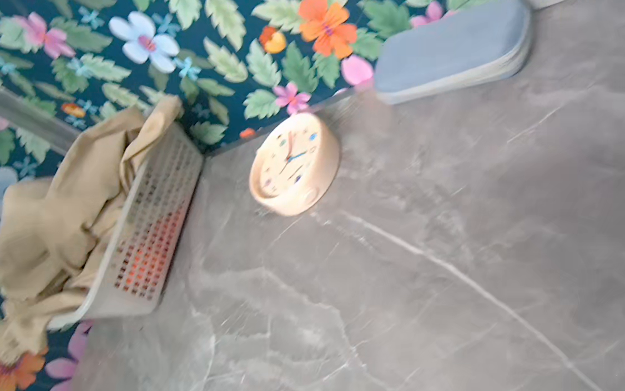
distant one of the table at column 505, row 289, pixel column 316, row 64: pixel column 316, row 64
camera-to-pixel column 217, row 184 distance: 26.1 inches
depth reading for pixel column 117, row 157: 23.3 inches
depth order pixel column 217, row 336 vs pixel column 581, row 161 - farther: pixel column 217, row 336
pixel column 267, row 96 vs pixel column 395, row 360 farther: pixel column 267, row 96
